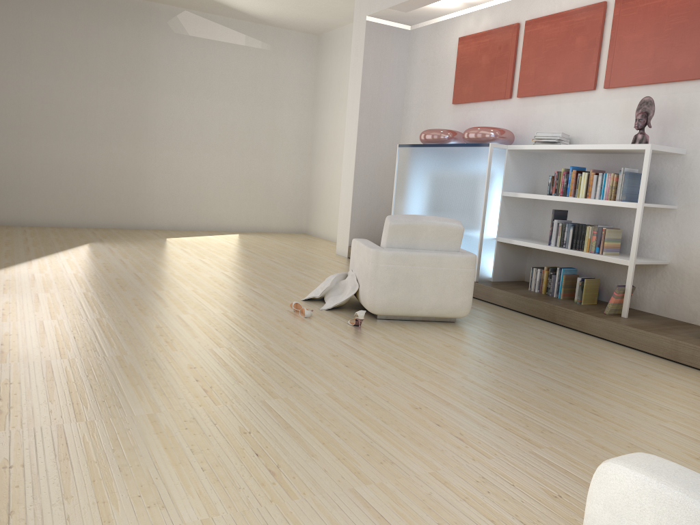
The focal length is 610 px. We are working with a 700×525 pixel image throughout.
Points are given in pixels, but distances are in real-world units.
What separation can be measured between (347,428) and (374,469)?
383mm

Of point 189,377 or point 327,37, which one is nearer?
point 189,377

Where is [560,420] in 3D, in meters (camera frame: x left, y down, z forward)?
(-1.05, 0.79, 3.03)

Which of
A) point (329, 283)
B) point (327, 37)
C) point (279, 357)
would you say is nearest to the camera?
point (279, 357)

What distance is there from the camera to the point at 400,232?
15.8ft

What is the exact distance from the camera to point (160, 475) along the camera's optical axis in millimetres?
2193

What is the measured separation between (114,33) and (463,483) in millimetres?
9193

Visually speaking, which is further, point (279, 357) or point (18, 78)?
point (18, 78)

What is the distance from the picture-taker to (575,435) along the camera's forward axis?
286 centimetres

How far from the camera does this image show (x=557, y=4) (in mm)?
6116

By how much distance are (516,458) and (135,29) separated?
9.14 meters

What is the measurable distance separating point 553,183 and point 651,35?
1.46 meters

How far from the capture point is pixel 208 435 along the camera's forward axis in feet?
8.38

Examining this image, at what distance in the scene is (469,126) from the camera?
7288mm

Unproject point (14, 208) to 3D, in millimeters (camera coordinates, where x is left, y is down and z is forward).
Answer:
(5006, -810, 9033)

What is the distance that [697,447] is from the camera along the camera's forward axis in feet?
9.29

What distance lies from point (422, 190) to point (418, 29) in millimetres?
2614

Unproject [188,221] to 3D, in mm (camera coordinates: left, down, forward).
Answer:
(2752, -704, 10319)

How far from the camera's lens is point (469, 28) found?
728 centimetres

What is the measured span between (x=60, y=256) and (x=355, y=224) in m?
3.74

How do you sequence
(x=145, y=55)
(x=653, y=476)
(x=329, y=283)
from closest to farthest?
1. (x=653, y=476)
2. (x=329, y=283)
3. (x=145, y=55)

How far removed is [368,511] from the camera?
206 centimetres
